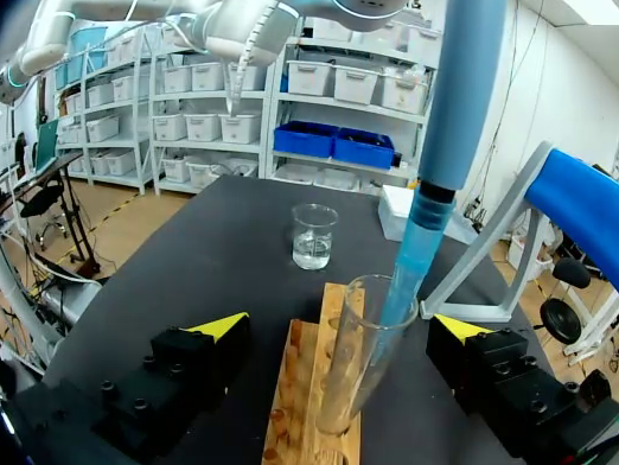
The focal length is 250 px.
Is pixel (288, 201) set back farther from the camera than pixel (301, 176)? Return a boolean.

false

Tell me the distance from the viewpoint to pixel (161, 61).

~1.75m

Compare the depth of pixel (433, 397) and pixel (414, 137); which is closer to the camera?

pixel (433, 397)

What depth would a depth sensor at the camera report for pixel (153, 199)?

~2.06m

Tell me the distance between the camera and pixel (408, 389).

~0.22m

What distance separates pixel (433, 397) from pixel (408, 389)?

~0.03m

So how far is pixel (414, 137) from pixel (301, 176)?

~1.07m

